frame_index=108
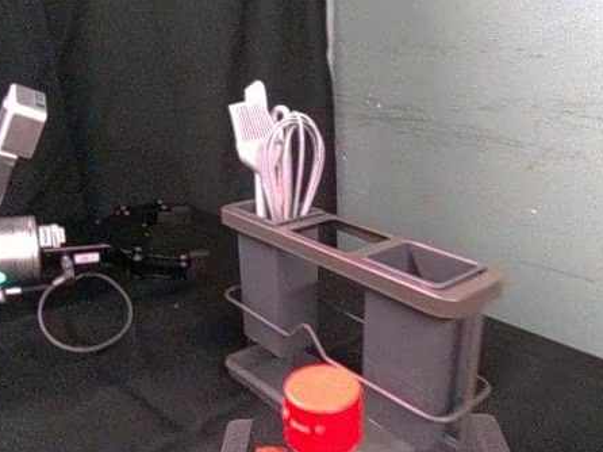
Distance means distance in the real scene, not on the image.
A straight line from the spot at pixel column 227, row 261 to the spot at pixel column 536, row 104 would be 511 millimetres long.
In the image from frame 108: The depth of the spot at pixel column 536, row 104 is 784 millimetres.
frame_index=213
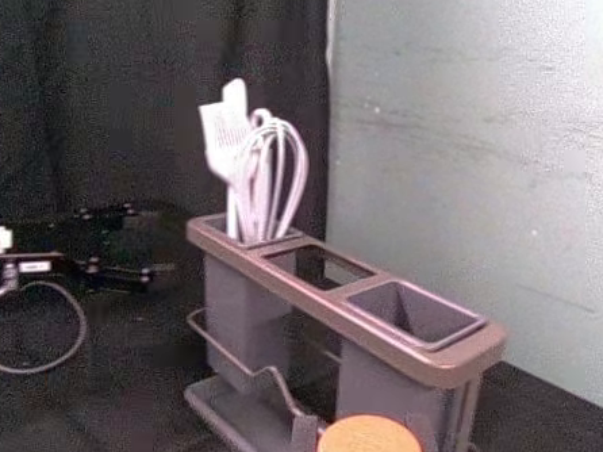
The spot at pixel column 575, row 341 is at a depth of 762 millimetres.
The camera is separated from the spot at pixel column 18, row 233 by 453 millimetres.
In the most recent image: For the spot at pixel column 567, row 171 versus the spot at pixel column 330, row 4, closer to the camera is the spot at pixel column 567, row 171.
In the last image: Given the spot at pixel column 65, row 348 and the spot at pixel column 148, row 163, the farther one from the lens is the spot at pixel column 148, row 163.
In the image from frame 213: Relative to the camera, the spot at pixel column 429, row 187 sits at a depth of 894 millimetres.
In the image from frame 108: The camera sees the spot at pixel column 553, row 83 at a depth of 759 millimetres.
